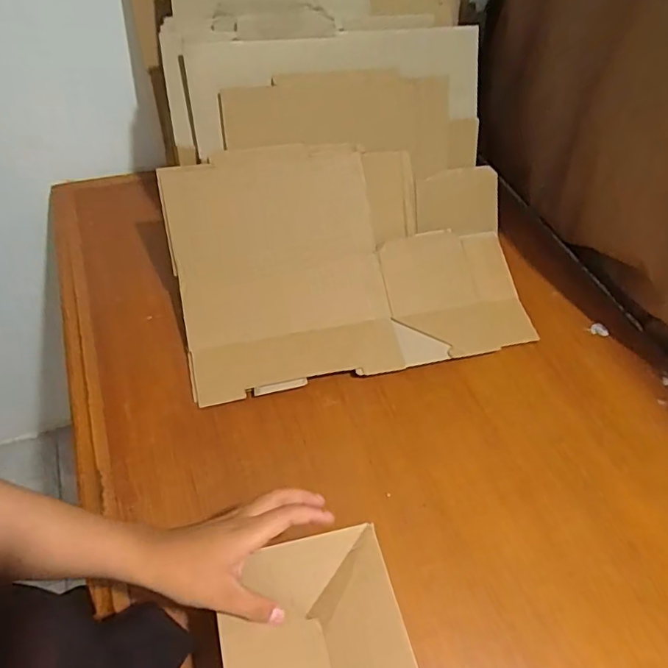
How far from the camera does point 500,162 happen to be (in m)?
0.94

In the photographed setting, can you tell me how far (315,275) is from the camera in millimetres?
721

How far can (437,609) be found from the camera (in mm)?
516

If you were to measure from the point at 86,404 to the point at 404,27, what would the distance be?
636 mm

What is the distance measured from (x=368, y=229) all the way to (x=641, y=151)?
347mm

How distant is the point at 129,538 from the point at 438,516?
1.079ft

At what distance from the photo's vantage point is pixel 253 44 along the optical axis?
66.1cm

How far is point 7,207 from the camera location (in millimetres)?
905

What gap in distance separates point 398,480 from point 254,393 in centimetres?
19.9

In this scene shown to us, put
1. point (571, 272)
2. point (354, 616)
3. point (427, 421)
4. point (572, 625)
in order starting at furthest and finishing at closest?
point (571, 272), point (427, 421), point (572, 625), point (354, 616)

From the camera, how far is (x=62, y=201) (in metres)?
0.87

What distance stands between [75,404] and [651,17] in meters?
0.80

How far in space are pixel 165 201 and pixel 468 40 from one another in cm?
46.2

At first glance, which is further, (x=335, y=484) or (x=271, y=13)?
(x=271, y=13)

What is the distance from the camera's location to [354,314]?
703 mm

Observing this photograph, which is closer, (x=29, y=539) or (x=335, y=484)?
(x=29, y=539)

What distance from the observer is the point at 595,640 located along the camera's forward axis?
50.7cm

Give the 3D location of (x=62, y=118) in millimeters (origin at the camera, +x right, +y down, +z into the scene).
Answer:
(-452, -358, 877)

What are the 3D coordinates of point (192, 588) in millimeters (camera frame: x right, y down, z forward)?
(-104, 188, 388)

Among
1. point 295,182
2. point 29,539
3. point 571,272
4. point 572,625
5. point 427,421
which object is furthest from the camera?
point 571,272

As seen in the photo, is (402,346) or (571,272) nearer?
(402,346)

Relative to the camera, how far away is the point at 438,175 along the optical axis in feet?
2.54

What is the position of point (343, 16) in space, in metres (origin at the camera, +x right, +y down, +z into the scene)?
(0.012, -0.413, 0.686)
